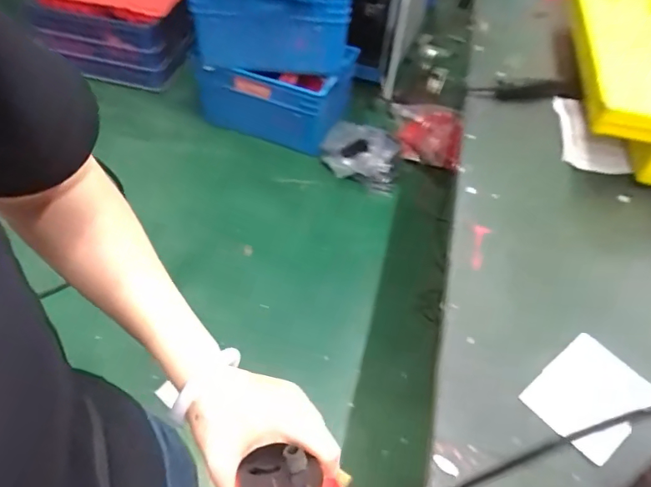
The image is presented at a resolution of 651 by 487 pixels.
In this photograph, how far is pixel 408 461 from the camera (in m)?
1.246

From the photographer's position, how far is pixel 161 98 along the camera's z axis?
1.959 metres

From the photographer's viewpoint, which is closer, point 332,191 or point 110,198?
point 110,198

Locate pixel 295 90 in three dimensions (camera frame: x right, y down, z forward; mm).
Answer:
(-105, -526, 1699)

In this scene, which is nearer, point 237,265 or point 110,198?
point 110,198

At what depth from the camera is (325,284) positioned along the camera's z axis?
5.139 ft

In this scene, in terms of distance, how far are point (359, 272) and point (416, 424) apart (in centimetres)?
50.7

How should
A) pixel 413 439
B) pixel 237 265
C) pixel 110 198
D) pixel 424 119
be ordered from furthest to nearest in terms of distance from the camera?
pixel 424 119
pixel 237 265
pixel 413 439
pixel 110 198

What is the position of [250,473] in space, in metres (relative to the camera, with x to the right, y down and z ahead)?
(-0.056, 0.172, 0.370)

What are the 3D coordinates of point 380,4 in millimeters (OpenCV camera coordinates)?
(195, -851, 1760)

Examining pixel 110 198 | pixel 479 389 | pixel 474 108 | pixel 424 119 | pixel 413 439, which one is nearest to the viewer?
pixel 110 198

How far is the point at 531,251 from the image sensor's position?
741 mm

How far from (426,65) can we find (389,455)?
5.686 feet

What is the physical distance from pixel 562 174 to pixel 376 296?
77.9 centimetres

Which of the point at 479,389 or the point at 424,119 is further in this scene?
the point at 424,119

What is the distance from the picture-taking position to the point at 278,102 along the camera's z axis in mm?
1761

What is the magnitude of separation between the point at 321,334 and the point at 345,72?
111.2cm

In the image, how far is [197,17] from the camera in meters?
1.723

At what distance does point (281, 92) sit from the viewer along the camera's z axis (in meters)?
1.724

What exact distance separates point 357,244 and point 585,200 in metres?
0.910

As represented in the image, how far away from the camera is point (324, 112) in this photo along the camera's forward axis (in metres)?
1.720

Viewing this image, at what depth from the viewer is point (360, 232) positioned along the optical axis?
1.674 metres

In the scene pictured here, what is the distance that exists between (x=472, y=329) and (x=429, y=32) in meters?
1.938
